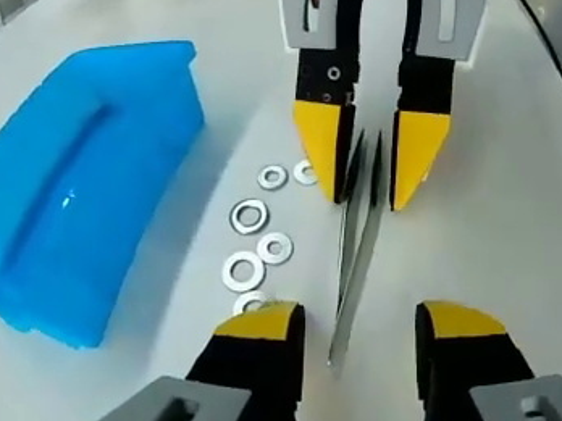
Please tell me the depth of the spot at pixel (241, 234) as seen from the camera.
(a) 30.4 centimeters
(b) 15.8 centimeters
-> (b) 15.8 centimeters
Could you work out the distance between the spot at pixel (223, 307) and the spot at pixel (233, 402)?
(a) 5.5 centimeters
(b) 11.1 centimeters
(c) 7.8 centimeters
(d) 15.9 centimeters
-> (c) 7.8 centimeters
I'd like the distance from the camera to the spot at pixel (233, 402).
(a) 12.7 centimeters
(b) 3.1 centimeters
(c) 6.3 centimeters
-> (c) 6.3 centimeters
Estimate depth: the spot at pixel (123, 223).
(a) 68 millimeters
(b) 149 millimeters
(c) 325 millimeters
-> (b) 149 millimeters
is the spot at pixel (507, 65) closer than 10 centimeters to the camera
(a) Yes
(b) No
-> (b) No
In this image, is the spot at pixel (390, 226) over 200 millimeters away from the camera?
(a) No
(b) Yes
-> (a) No
